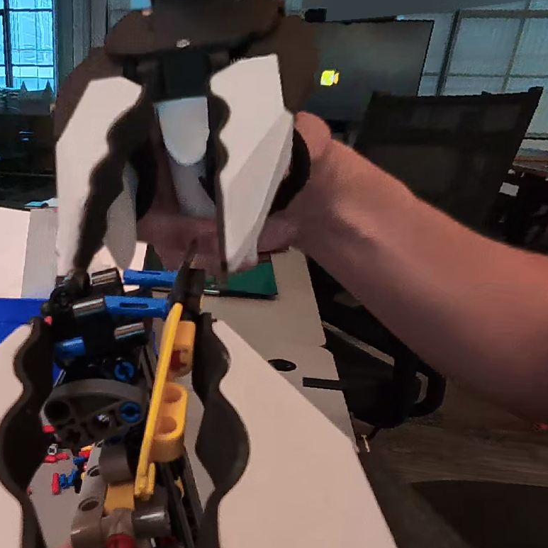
### Not the pixel distance, the real one: how far is the spot at x=241, y=480 from the spot at x=213, y=44? A rough figure will do.
about 0.20 meters

### How much distance separates the camera from the spot at x=541, y=407? A rough figure will do.
about 0.39 meters

### depth from camera for the spot at x=241, y=480
A rough figure will do.
about 0.09 meters

### camera distance: the spot at x=213, y=44 less than the spot at x=102, y=480? Return a boolean.
false

### does the spot at x=114, y=312 exceed 0.06 meters in distance from the camera
Return a boolean.
true

